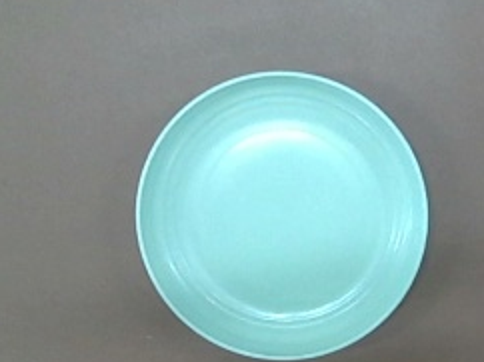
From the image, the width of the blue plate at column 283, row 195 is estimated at 20 centimeters.
